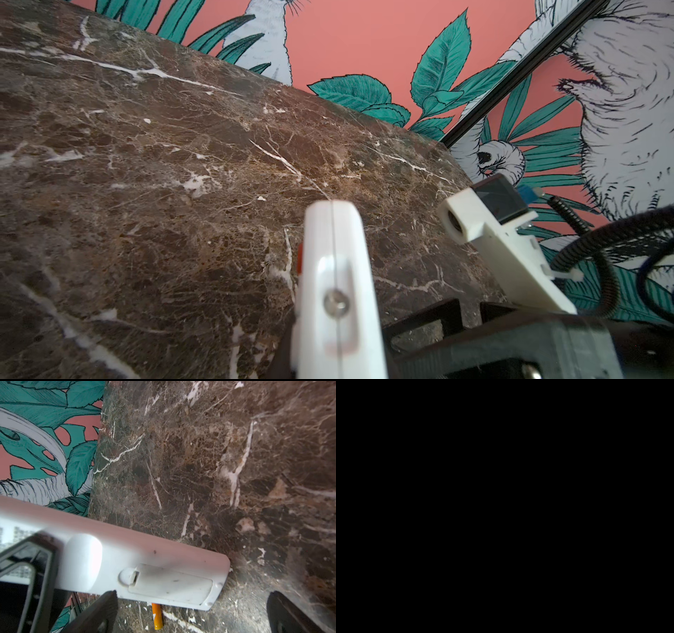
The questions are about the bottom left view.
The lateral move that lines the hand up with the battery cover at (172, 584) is 13 millimeters left.
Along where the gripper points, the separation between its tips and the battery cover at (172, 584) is 21 millimeters.
